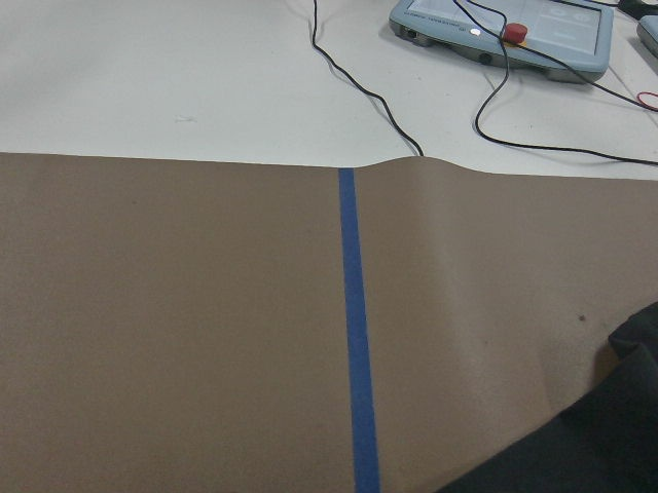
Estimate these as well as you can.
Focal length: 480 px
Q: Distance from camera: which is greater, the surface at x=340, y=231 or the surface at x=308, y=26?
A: The surface at x=308, y=26.
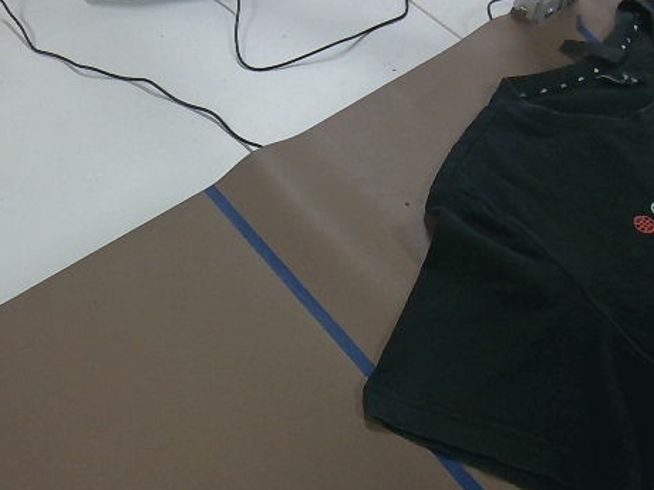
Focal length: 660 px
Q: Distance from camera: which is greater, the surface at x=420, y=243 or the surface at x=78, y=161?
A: The surface at x=78, y=161.
